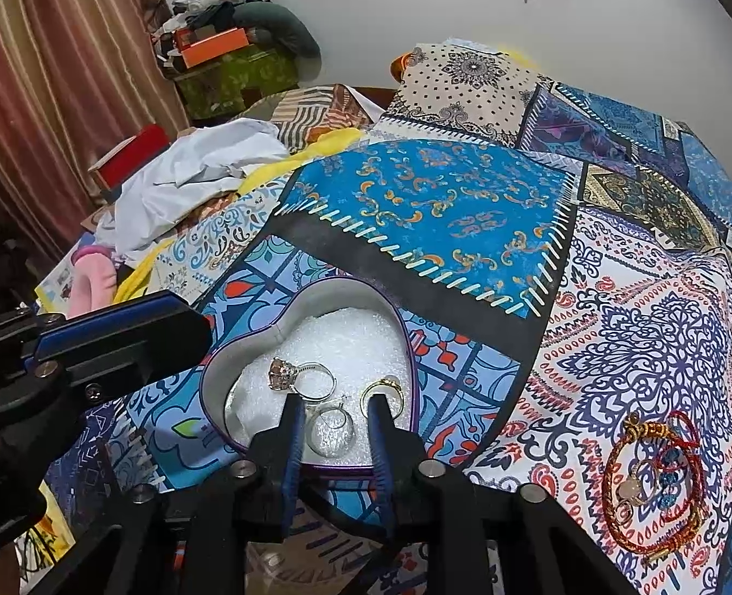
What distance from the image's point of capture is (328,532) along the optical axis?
11.5cm

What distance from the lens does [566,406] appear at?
0.119m

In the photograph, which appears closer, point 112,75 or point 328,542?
point 328,542

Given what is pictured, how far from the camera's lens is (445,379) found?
167 millimetres

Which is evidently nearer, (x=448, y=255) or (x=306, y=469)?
(x=306, y=469)

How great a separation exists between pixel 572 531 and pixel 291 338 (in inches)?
5.89

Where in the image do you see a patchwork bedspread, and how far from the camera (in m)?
[429,203], 0.253 m

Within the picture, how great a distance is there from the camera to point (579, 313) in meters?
0.183

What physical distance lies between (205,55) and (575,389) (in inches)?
61.31

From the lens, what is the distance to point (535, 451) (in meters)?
0.106

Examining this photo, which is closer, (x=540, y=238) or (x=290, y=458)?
(x=290, y=458)

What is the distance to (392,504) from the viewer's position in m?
0.067

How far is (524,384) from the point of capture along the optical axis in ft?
0.521

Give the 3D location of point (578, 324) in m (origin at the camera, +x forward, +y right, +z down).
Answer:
(0.177, 0.132, 0.014)

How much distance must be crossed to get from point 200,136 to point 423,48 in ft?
1.906

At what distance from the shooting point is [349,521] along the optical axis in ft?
0.392

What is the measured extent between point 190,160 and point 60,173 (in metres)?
1.074

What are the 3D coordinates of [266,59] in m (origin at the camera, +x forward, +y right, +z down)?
(1.215, -0.418, -1.112)
